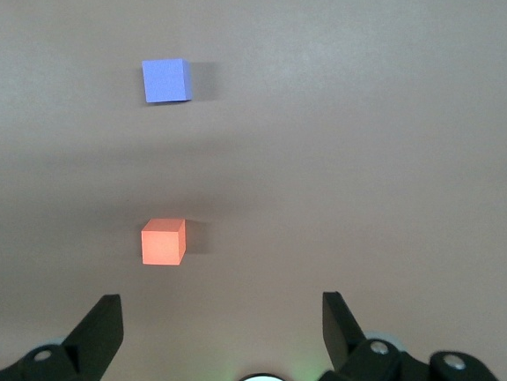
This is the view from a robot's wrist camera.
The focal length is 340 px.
The alignment correction needed for the blue block in the gripper's frame is 10 cm left and 16 cm up.
The blue block appears at a camera distance of 50 cm.
